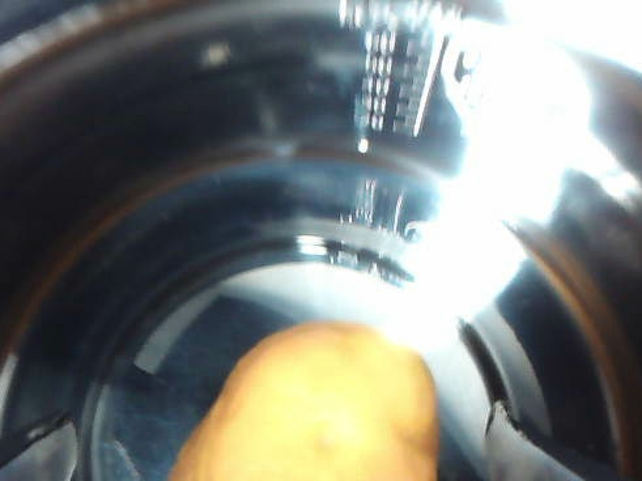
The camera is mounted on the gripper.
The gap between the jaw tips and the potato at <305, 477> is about 2 cm.
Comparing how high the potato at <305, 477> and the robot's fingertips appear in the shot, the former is lower.
